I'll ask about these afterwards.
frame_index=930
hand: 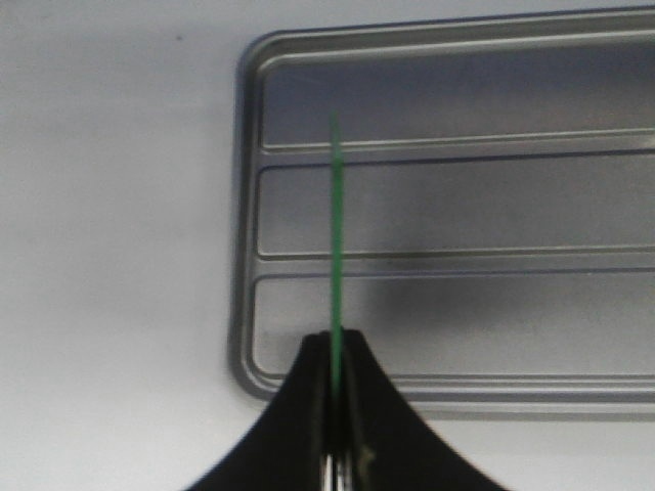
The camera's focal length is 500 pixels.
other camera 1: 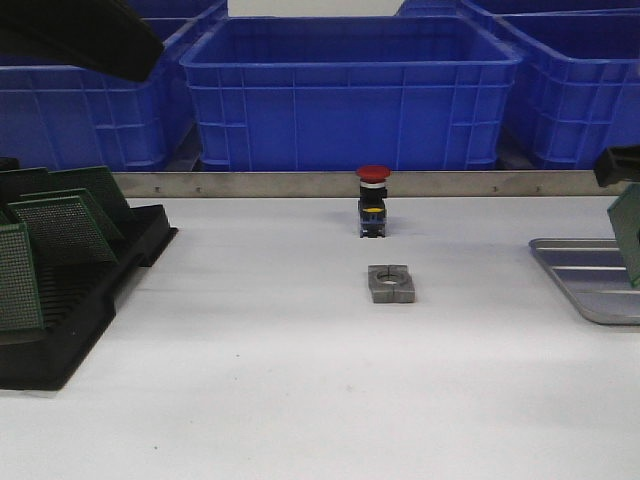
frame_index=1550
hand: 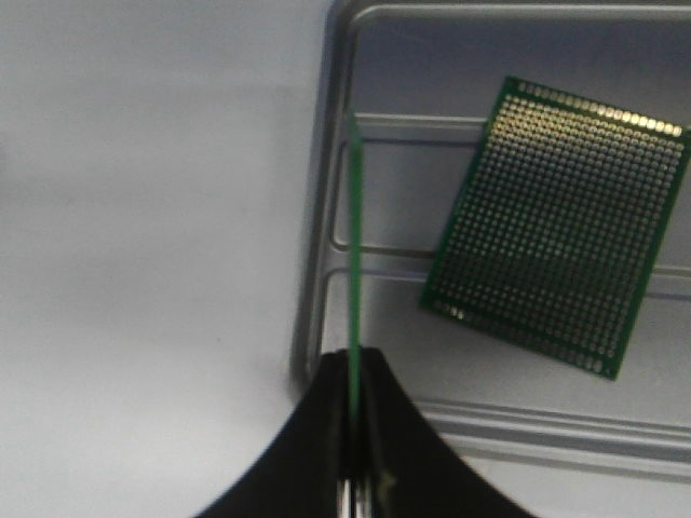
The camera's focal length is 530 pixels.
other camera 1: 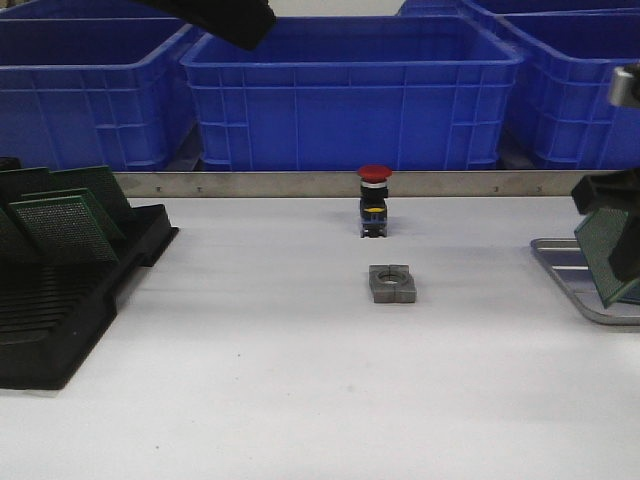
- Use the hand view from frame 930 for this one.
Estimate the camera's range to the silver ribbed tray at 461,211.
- roughly 18.9 centimetres
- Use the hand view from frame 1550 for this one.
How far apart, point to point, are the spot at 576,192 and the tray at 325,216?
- roughly 7.9 centimetres
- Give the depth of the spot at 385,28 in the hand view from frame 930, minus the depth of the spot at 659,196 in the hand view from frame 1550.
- 4.2 centimetres
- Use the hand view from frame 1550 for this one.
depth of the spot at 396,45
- roughly 18.2 centimetres
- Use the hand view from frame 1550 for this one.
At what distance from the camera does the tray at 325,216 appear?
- roughly 17.3 centimetres
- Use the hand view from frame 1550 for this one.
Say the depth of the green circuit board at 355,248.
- roughly 17.0 centimetres
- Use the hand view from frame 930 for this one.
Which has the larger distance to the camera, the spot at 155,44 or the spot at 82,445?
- the spot at 155,44
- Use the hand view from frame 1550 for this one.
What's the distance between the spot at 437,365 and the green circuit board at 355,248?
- roughly 4.4 centimetres
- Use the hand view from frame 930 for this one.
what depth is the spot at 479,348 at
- roughly 17.8 centimetres
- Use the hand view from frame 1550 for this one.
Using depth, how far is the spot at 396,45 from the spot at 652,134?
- roughly 8.7 centimetres
